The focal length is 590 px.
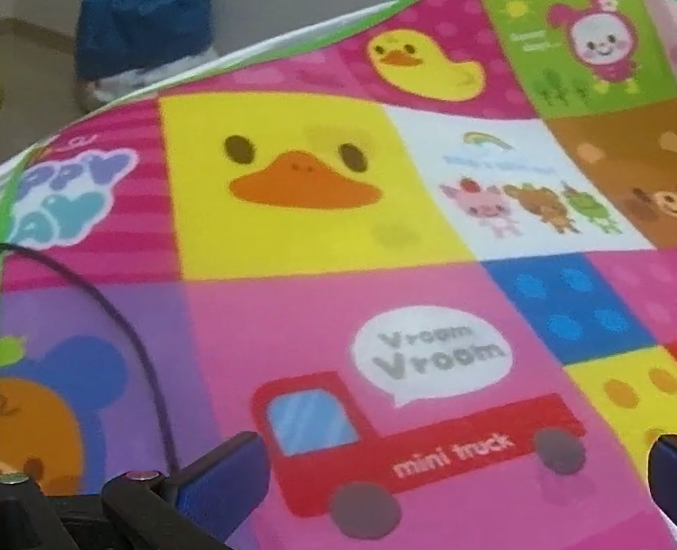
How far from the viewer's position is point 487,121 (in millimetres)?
562

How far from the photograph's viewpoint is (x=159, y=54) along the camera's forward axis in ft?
4.27

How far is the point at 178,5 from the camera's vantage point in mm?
1246

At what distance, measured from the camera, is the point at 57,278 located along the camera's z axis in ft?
0.97

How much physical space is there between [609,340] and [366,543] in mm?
223

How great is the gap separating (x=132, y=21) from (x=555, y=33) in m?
1.00

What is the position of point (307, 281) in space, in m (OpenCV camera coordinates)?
(-0.018, 0.004, 0.344)

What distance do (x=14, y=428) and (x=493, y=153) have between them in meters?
0.44

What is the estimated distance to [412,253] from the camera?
15.26 inches

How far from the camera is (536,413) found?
29.5 centimetres

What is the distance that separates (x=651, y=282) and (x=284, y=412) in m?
0.32

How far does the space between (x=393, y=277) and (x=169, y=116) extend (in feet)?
0.68

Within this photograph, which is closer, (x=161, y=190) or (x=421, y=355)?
(x=421, y=355)

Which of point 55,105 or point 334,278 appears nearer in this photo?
point 334,278

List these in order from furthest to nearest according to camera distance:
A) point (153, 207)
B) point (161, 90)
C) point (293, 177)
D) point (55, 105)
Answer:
point (55, 105) → point (161, 90) → point (293, 177) → point (153, 207)

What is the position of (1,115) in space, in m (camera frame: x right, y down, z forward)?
(-0.958, -0.436, 1.422)

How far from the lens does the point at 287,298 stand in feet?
1.08

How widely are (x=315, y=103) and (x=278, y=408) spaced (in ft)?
0.96

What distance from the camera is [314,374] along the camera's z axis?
0.29 m

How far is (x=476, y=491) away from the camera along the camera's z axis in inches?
9.94

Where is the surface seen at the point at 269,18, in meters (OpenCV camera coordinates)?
(-0.193, -0.633, 1.385)

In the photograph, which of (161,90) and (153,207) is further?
(161,90)

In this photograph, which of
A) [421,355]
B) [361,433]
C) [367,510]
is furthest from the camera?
[421,355]
